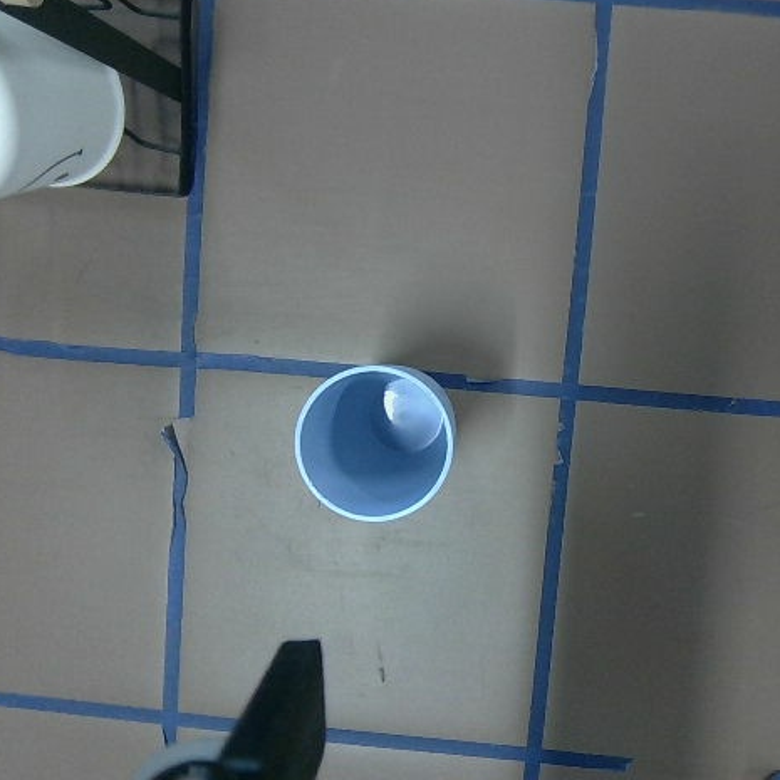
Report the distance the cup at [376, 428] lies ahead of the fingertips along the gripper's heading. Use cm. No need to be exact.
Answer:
32 centimetres
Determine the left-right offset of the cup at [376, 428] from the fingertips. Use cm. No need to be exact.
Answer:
Left 9 centimetres
